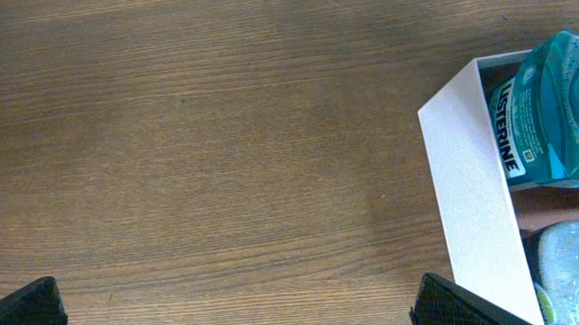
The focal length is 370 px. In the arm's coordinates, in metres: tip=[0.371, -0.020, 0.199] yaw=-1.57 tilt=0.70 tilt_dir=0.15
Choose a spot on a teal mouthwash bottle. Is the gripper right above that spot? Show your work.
Teal mouthwash bottle: pixel (545, 105)
Going straight down, the gripper lands at: (272, 266)
Offset right in the image ≈ 0.140 m
Offset up in the image ≈ 0.082 m
Image right, in the arm's axes = (cos(yaw), sin(yaw)) = (cos(-1.57), sin(-1.57)) = (0.001, -1.000)
Image up, in the arm's axes = (-sin(yaw), cos(yaw)) = (1.000, 0.001)
Move = offset right · image right + offset up · image up = 0.140 · (0.001, -1.000) + 0.082 · (1.000, 0.001) = (0.082, -0.140) m
New position = tip + move = (0.371, -0.020) + (0.082, -0.140) = (0.453, -0.160) m
Length of the move = √(0.082² + (-0.140)²) = 0.162 m
Lined up (within 0.02 m)? 0.162 ≥ 0.02, so no
